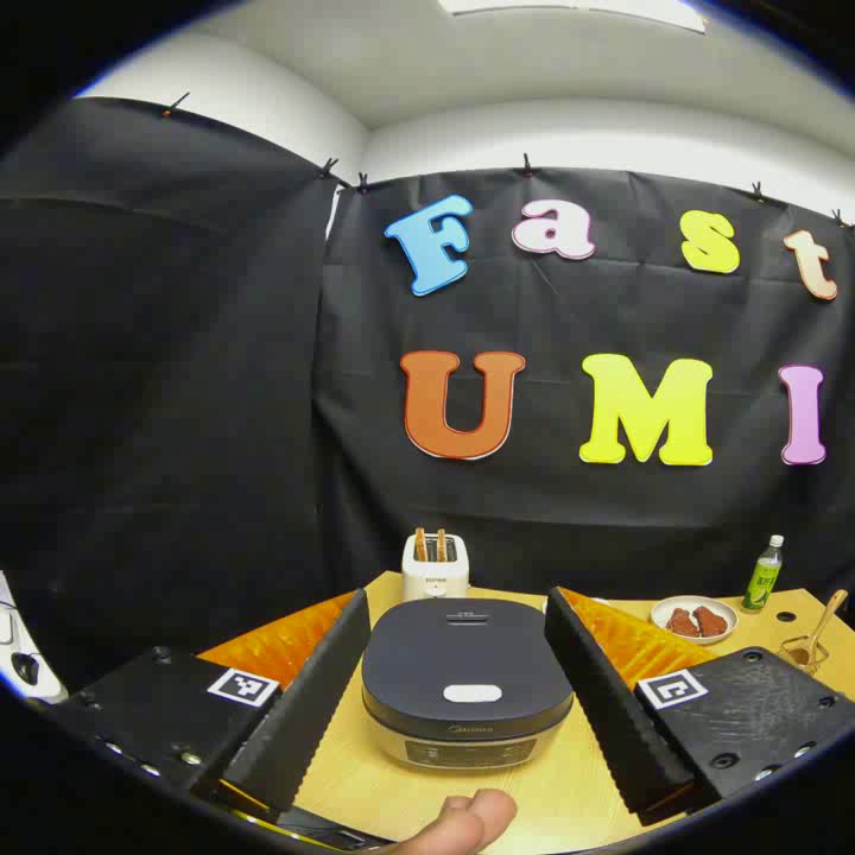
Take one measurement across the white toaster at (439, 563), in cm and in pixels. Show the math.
Real size ~ 11.4 cm
Edge pixels: (401, 565), (468, 562)
Size in pixels = sqrt((468 - 401)**2 + (565 - 562)**2) = 67 px
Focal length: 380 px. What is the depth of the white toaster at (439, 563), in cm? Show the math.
Depth = focal length * real size / size in pixels = 380 * 11.4 / 67 = 64.7 cm
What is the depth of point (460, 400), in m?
0.90
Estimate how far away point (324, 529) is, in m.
0.92
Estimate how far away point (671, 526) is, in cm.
79.7
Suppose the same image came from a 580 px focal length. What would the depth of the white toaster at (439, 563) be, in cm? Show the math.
Depth = focal length * real size / size in pixels = 580 * 11.4 / 67 = 98.7 cm
